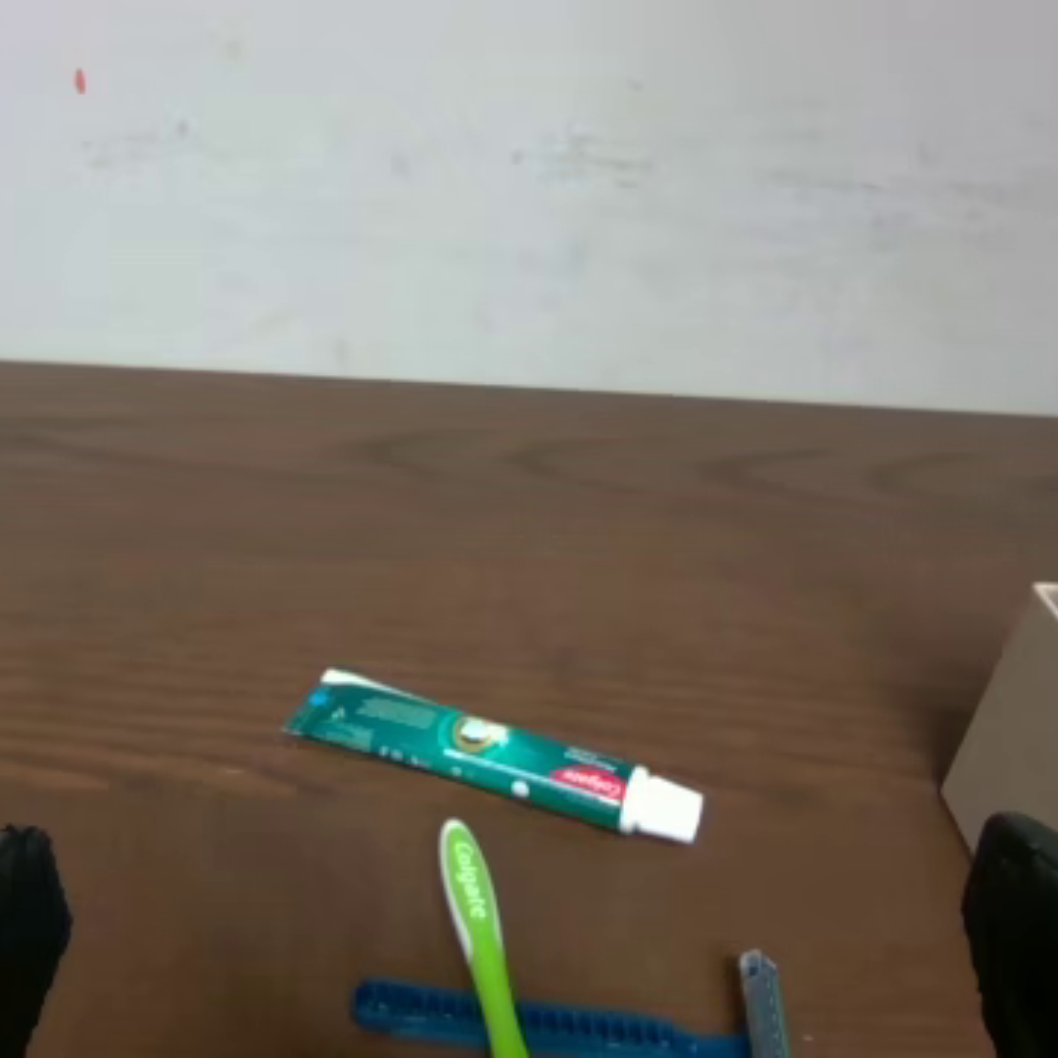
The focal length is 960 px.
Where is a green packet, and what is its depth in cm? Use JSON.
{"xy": [362, 718], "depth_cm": 33.4}
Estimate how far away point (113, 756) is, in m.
0.324
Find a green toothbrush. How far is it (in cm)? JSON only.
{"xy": [462, 856], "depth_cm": 28.0}
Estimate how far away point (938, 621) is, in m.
0.430
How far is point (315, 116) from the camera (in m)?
0.530
